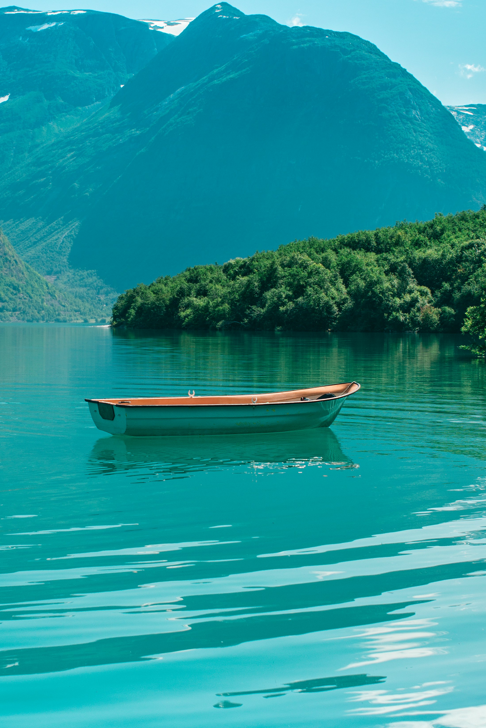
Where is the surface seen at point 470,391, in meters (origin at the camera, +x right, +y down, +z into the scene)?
(11.86, 1.40, 55.16)

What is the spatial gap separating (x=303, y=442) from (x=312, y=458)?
11.9 ft

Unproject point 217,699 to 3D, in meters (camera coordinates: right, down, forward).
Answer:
(-0.29, 3.64, 11.33)

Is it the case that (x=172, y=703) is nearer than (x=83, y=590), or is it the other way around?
(x=172, y=703)

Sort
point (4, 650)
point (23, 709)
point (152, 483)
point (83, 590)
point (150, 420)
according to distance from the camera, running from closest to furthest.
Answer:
point (23, 709)
point (4, 650)
point (83, 590)
point (152, 483)
point (150, 420)

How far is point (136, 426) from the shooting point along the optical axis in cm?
3455

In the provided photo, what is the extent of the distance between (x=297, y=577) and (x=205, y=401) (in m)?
17.8

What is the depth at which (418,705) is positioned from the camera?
11310 mm

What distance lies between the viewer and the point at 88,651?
42.4 feet

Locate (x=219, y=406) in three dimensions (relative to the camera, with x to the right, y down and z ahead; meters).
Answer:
(-0.81, 1.43, 34.82)

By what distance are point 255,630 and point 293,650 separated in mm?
970

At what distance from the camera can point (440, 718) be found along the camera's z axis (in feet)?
36.0

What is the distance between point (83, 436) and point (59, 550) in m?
18.6

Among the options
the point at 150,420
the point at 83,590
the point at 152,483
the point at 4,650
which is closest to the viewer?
the point at 4,650

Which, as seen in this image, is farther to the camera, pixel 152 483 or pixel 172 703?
pixel 152 483

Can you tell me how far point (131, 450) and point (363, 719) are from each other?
23355 millimetres

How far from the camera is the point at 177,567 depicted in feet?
58.6

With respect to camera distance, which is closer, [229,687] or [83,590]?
[229,687]

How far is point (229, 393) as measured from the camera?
45606mm

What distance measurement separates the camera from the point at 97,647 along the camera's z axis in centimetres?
1307

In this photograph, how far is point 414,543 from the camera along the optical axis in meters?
20.1

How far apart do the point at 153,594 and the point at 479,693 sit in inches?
226

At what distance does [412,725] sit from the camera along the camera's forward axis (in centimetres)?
1073
